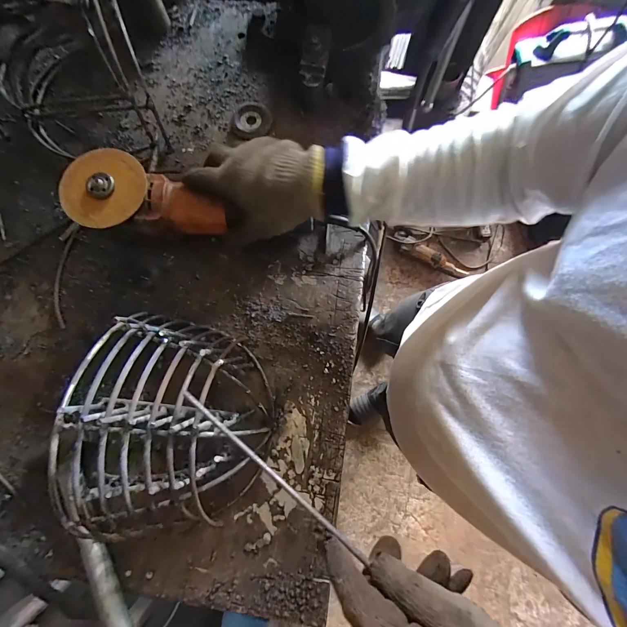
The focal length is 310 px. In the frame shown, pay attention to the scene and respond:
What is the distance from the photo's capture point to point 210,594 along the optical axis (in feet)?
1.102

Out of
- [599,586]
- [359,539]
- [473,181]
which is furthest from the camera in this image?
[359,539]

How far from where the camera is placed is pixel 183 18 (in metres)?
0.491

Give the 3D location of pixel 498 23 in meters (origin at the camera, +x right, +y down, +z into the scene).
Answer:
(0.754, -1.183, 1.272)

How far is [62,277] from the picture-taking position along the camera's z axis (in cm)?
42.2

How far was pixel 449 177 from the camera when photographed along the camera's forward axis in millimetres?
293

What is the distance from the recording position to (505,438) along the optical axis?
233 mm

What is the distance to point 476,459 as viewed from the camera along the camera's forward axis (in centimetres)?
24.2

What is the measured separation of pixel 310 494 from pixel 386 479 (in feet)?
3.205

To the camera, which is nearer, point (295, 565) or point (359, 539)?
point (295, 565)

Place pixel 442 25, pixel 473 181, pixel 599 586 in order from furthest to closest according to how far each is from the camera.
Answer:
pixel 442 25 > pixel 473 181 > pixel 599 586

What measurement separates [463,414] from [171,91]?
58.7 centimetres

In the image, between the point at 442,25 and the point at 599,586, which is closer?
the point at 599,586

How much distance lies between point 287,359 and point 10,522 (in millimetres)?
368

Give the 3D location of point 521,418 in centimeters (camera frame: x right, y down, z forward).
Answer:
(15.3, 7.7, 22.9)

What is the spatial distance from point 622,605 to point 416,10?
59.7 cm

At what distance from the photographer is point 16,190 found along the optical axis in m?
0.442

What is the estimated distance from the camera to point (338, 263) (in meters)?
0.421

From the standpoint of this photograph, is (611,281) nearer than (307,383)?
Yes

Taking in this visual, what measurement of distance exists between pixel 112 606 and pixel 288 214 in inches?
17.36

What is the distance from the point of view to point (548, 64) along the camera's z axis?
1.003 m

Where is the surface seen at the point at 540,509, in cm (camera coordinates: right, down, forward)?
(14.8, 12.8, 20.4)

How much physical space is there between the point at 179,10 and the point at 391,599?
2.532 ft
